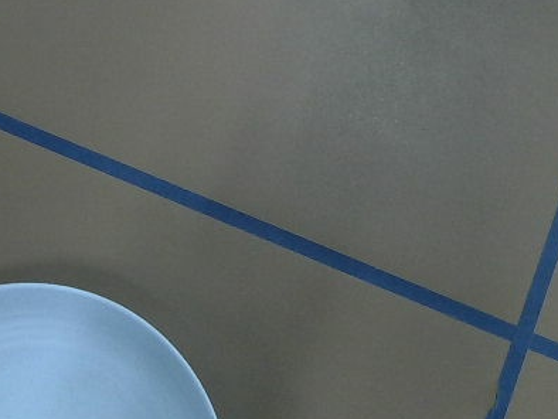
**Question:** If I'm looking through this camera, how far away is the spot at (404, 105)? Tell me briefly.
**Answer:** Its depth is about 41.8 centimetres.

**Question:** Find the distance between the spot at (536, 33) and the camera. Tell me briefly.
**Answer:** Around 42.9 centimetres.

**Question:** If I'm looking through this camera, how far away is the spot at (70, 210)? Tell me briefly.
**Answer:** About 40.0 centimetres from the camera.

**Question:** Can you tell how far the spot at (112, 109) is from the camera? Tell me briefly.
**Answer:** The spot at (112, 109) sits about 41.3 centimetres away.

